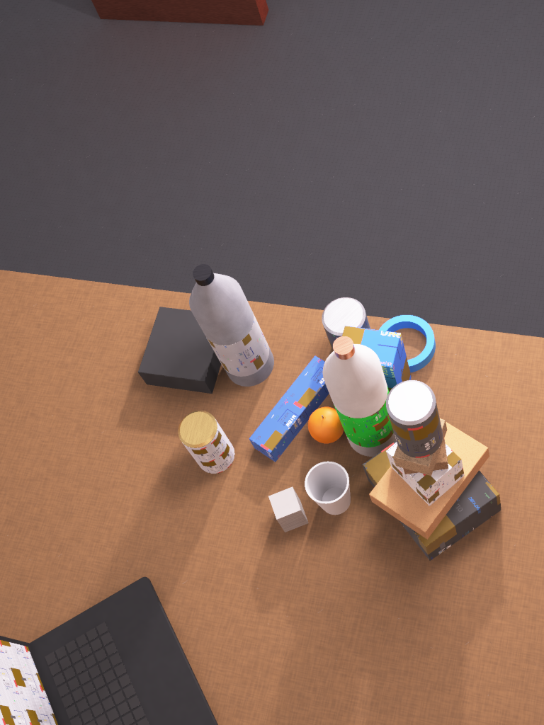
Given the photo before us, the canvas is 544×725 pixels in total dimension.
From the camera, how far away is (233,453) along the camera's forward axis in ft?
6.047

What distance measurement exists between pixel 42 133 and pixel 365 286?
1.261 metres

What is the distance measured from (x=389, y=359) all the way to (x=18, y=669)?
2.468ft

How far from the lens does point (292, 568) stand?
5.711 ft

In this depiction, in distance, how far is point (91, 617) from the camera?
176.6 centimetres

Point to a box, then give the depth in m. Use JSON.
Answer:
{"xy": [291, 411], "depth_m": 1.823}

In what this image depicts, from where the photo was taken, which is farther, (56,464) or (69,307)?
(69,307)

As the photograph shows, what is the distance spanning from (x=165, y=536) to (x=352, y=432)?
366 mm

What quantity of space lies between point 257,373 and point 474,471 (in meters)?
0.429

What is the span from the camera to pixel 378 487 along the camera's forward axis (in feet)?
5.437

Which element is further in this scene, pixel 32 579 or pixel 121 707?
pixel 32 579

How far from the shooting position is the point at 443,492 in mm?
1625

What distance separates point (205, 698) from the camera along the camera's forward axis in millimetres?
1667

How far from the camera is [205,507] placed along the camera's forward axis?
5.979ft

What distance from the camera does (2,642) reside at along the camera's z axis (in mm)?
1692

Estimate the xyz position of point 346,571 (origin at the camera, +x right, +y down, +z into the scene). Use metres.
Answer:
(0.118, 0.331, 1.719)

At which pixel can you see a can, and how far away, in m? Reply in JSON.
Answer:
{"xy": [414, 418], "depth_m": 1.423}

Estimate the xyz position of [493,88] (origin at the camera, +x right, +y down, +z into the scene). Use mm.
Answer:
(656, -811, 3215)
